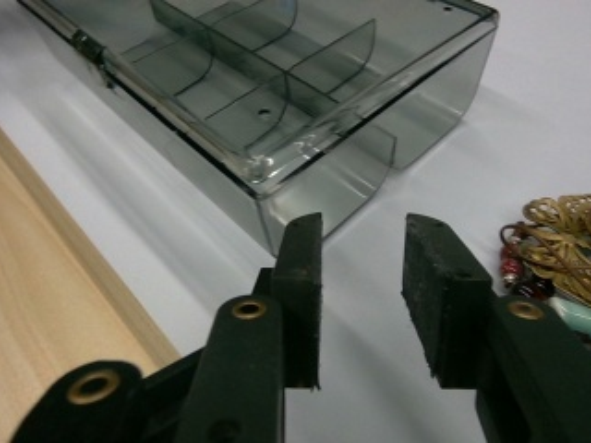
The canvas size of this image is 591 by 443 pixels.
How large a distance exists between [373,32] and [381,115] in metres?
0.095

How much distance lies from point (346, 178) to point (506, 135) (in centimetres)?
9.3

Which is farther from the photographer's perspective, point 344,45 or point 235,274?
point 344,45

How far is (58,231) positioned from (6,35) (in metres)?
0.164

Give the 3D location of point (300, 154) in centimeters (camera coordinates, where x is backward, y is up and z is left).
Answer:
(-11.4, 1.9, -0.2)

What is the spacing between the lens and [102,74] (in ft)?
0.501

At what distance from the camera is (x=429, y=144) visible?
17.1cm

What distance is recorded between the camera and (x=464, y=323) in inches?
2.77

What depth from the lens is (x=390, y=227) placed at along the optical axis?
0.500 feet

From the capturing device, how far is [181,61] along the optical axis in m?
0.219

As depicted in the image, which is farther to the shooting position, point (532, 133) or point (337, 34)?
point (337, 34)

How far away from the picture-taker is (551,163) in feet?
0.536

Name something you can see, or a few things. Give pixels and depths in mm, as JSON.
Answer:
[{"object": "box", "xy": [309, 95], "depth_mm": 173}]

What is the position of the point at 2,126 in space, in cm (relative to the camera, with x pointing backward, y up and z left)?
(-21.4, 4.8, 14.6)

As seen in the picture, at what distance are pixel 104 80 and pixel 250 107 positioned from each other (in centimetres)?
6.5

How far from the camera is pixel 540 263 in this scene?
0.120 meters

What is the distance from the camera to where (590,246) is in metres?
0.121

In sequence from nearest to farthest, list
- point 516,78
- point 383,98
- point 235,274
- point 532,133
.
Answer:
point 383,98 < point 235,274 < point 532,133 < point 516,78
